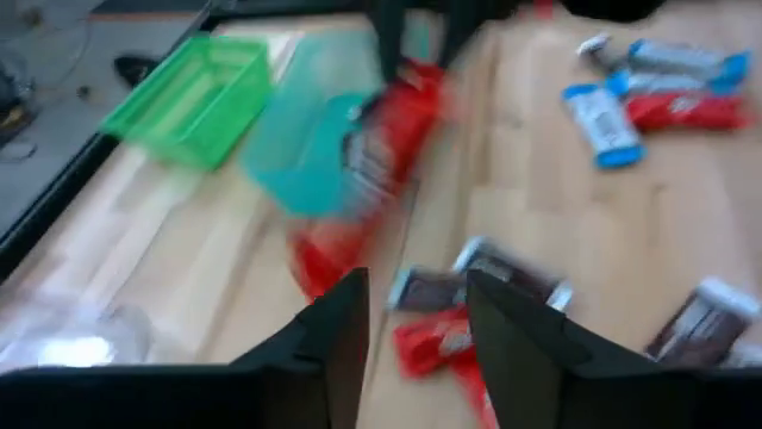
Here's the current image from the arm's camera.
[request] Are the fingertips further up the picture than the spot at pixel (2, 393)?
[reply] yes
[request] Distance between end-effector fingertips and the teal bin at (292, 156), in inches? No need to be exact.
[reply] 11
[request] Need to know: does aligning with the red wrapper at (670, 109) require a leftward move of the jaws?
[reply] no
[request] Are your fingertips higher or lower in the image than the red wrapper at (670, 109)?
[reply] lower
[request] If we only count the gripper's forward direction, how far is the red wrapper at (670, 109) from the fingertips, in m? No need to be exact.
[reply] 0.22
